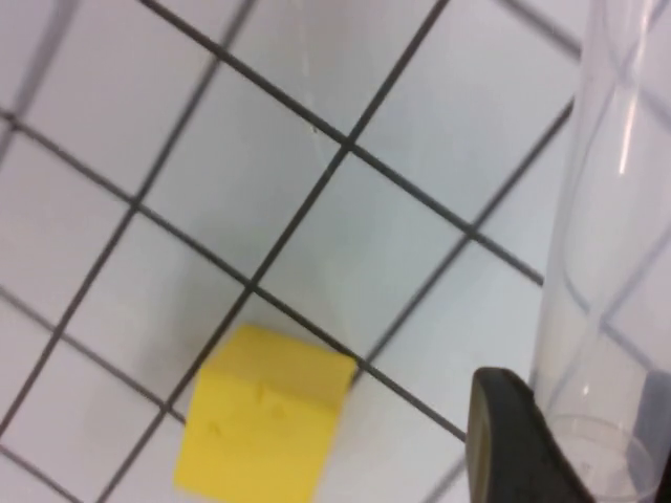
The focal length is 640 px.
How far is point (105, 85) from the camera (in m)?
0.187
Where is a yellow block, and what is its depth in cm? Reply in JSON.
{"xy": [263, 420], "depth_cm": 16.0}
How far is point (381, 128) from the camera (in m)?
0.177
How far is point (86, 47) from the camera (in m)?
0.185
